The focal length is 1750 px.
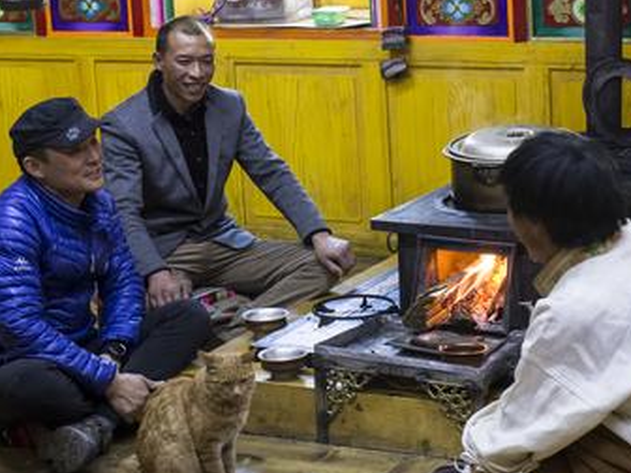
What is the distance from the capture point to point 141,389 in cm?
476

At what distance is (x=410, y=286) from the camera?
17.2 feet

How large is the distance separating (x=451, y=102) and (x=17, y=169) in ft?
6.66

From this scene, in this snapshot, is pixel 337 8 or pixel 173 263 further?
pixel 337 8

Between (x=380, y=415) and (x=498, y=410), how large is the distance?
3.77ft

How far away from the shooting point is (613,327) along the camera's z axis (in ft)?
11.2

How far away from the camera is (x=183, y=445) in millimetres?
4386

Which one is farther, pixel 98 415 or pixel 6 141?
pixel 6 141

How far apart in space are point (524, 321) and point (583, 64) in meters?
1.51

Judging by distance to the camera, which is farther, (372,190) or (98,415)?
(372,190)

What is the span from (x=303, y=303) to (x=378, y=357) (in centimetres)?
88

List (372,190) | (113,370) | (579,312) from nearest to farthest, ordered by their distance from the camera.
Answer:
1. (579,312)
2. (113,370)
3. (372,190)

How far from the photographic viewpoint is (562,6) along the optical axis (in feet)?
20.2

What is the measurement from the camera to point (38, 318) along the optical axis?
4679 mm

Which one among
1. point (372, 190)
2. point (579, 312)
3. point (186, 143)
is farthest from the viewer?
point (372, 190)

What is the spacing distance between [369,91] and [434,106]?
276mm

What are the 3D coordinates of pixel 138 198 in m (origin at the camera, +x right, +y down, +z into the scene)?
(-0.56, -0.12, 5.53)

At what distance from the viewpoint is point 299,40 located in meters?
6.72

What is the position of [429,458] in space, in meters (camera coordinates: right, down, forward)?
(0.31, 0.60, 4.69)

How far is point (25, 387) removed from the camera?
4.65m

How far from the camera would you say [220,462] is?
14.5ft

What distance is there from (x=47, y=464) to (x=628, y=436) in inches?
74.6

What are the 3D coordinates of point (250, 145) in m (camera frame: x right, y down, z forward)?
(-0.21, -0.30, 5.79)
